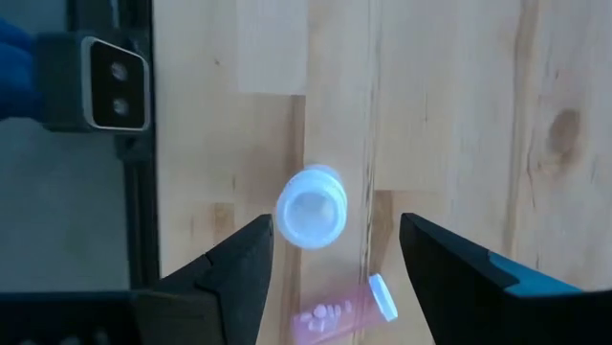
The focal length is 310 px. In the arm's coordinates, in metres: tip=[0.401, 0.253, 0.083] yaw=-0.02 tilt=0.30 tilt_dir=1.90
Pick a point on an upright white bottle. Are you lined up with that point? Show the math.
Upright white bottle: at (311, 207)
Where the gripper would land: (342, 213)
Error right in the picture ≈ -0.013 m
Error up in the picture ≈ 0.002 m
Picture right, in the arm's axes = (cos(yaw), sin(yaw)) = (cos(-0.02), sin(-0.02)) = (1.000, -0.020)
Picture up, in the arm's axes = (-sin(yaw), cos(yaw)) = (0.020, 1.000)
Move = error right × picture right + error up × picture up = -0.013 × (1.000, -0.020) + 0.002 × (0.020, 1.000) = (-0.013, 0.002) m
New position = tip + move = (0.401, 0.253) + (-0.013, 0.002) = (0.388, 0.255) m
Length of the move = √((-0.013)² + 0.002²) = 0.013 m
Lined up (within 0.02 m)? 0.013 < 0.02, so yes
